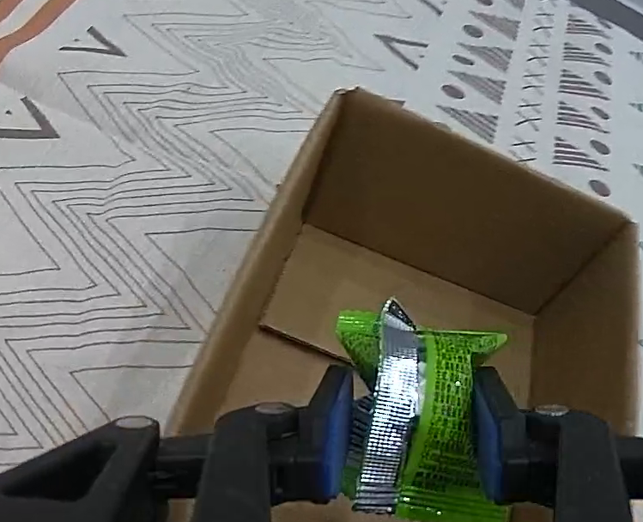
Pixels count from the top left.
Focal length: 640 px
Query: Need the farther of the spot at pixel (390, 212) and the spot at pixel (288, 180) from the camera.
Result: The spot at pixel (390, 212).
Query: Compare the depth of the spot at pixel (495, 399) and the spot at pixel (215, 57). Which is farther?
Result: The spot at pixel (215, 57).
Query: From the camera, how far is the spot at pixel (476, 227)?
Result: 31.1 cm.
Query: Guess how far the spot at pixel (530, 9) is from the lens.
Result: 53.8 cm.
Query: Please tell me the depth of the spot at pixel (579, 241) as seen from the camera.
Result: 29.4 cm.
Query: Compute the norm of the vector from the spot at pixel (530, 9) to the spot at pixel (215, 57).
Result: 30.8 cm.
